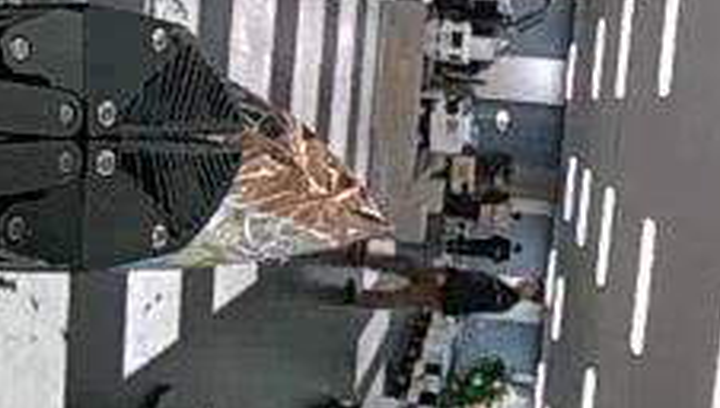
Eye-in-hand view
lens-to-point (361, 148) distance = 6.08 m
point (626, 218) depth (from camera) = 7.31 m
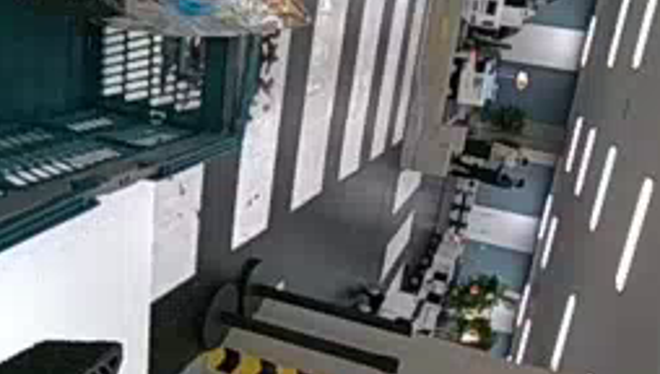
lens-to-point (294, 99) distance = 3.06 m
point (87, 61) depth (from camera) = 0.50 m
